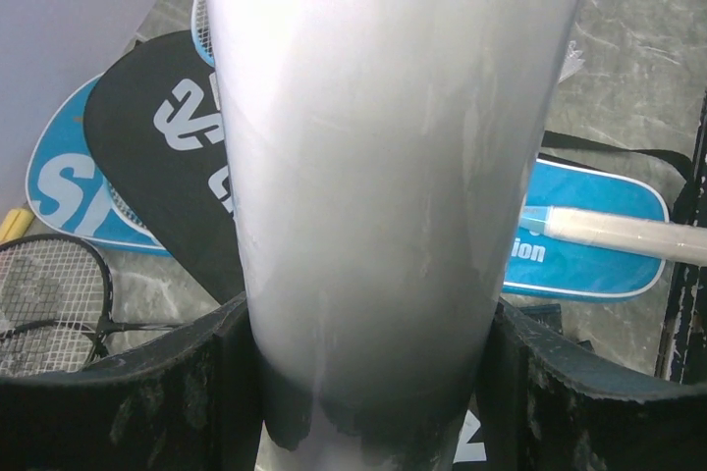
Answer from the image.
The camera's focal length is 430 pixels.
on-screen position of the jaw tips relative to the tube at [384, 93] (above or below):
below
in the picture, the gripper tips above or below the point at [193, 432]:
above
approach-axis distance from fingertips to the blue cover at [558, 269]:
11cm
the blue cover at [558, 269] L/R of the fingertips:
right
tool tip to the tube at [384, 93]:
10cm
